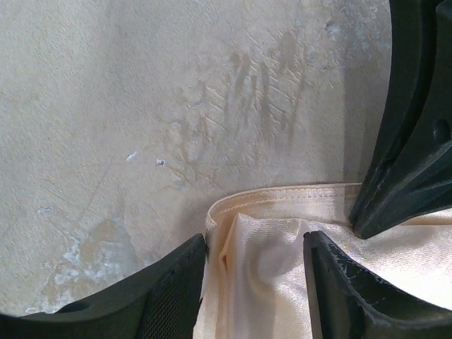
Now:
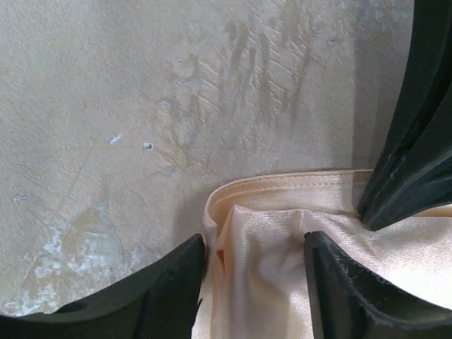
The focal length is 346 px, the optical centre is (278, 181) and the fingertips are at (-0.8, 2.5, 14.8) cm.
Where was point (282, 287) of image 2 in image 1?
[281, 290]
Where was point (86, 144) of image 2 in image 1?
[104, 161]
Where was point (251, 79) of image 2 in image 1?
[253, 103]
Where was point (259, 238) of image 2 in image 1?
[260, 244]
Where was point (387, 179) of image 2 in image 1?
[374, 190]
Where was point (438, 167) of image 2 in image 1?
[419, 178]
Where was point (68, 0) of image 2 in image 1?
[93, 35]
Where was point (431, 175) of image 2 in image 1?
[414, 185]
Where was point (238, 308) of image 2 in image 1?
[240, 310]
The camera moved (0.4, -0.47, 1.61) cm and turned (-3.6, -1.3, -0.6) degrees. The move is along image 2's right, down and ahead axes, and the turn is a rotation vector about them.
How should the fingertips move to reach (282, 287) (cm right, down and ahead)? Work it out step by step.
In image 1: (281, 290)
Lens distortion: small
Corrected for the turn = (281, 290) rotated by (3.6, 1.3, 0.6) degrees = (288, 267)
Parallax in y = 267 - 287 = -20 px
Pixels from centre = 267 - 181 = 86 px
Depth = (focal length × move down - pixels from centre × move ahead) / parallax = (346 × (-0.47) - 86 × 1.61) / (-20) = (-162.62 - 138.46) / (-20) = -301.08 / (-20) = 15.1 cm
Right of the camera = (x - centre x) × depth / focal length = (282 - 278) × 15.1 / 346 = 0.2 cm
Down from the camera = (y - centre y) × depth / focal length = (287 - 181) × 15.1 / 346 = 4.6 cm
Offset = (right, down, depth) - fingertips = (0.2, 4.6, 15.1) - (-0.8, 2.5, 14.8) = (1.0, 2.1, 0.3) cm
Between the fingers? maybe
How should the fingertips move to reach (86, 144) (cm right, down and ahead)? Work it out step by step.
In image 1: (104, 161)
Lens distortion: small
Corrected for the turn = (104, 161) rotated by (3.6, 1.3, 0.6) degrees = (113, 138)
Parallax in x = 113 - 86 = 27 px
Pixels from centre = 113 - 278 = -165 px
Depth = (focal length × move right - pixels from centre × move ahead) / parallax = (346 × 0.4 - (-165) × 1.61) / 27 = (138.4 - (-265.65)) / 27 = 404.05 / 27 = 15.0 cm
Right of the camera = (x - centre x) × depth / focal length = (86 - 278) × 15.0 / 346 = -8.3 cm
Down from the camera = (y - centre y) × depth / focal length = (144 - 181) × 15.0 / 346 = -1.6 cm
Offset = (right, down, depth) - fingertips = (-8.3, -1.6, 15.0) - (-0.8, 2.5, 14.8) = (-7.5, -4.1, 0.2) cm
Between the fingers? no
